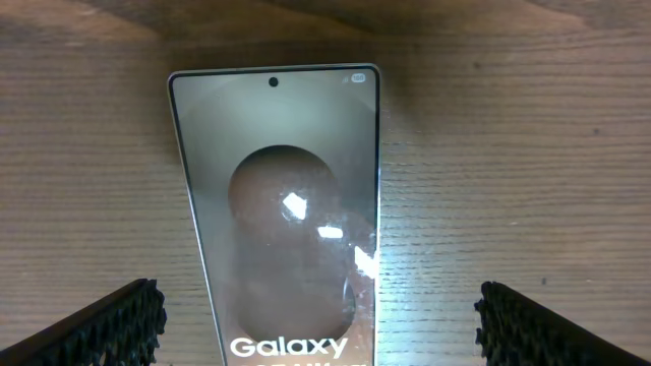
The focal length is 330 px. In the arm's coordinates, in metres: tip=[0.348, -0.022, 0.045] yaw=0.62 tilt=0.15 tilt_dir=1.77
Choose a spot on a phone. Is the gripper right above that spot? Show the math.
Phone: pixel (277, 125)
Where the gripper would land: (319, 229)
Error right in the picture ~ -0.016 m
Error up in the picture ~ 0.043 m
Picture right, in the arm's axes = (cos(yaw), sin(yaw)) = (cos(0.62), sin(0.62)) = (0.814, 0.581)
Picture up, in the arm's axes = (-sin(yaw), cos(yaw)) = (-0.581, 0.814)
Move = error right * picture right + error up * picture up = -0.016 * (0.814, 0.581) + 0.043 * (-0.581, 0.814) = (-0.038, 0.026) m
Target = tip + move = (0.348, -0.022) + (-0.038, 0.026) = (0.310, 0.004) m
Length of the move = sqrt((-0.038)**2 + 0.026**2) = 0.046 m
Lined up (within 0.02 m)? 0.046 >= 0.02, so no
